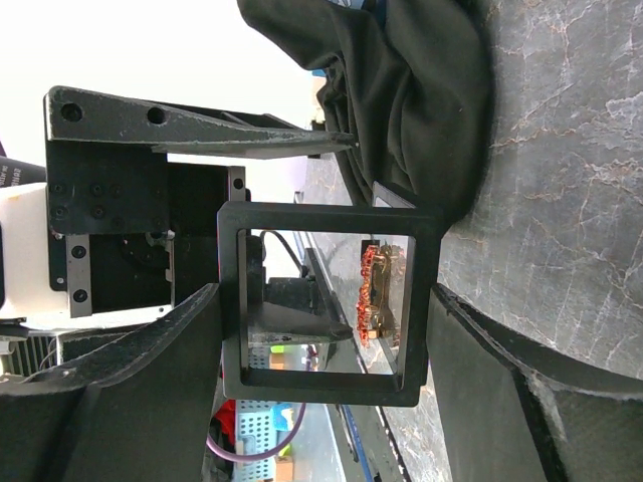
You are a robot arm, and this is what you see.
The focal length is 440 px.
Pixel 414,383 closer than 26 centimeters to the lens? yep
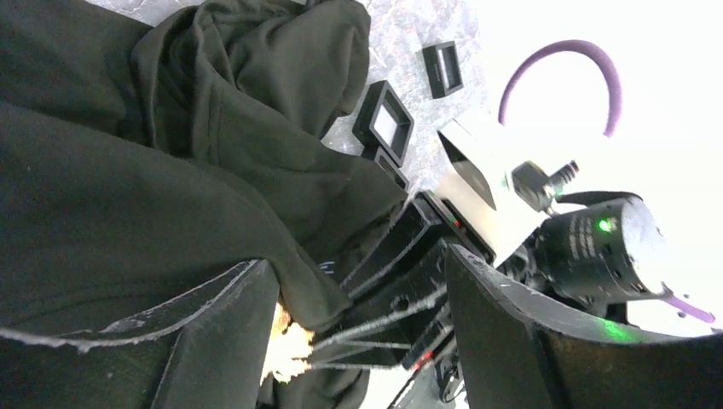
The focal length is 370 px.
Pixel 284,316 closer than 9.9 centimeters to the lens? nope
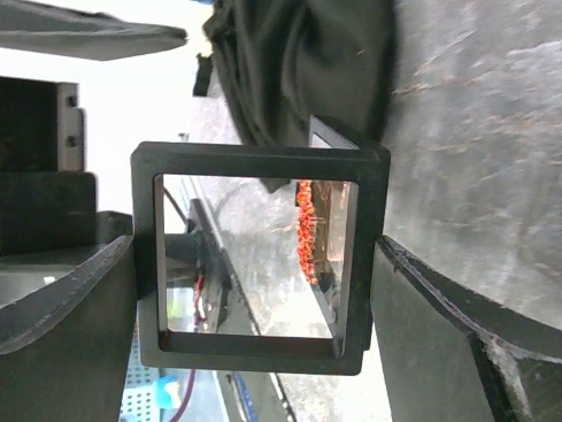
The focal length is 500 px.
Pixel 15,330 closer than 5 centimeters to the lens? nope
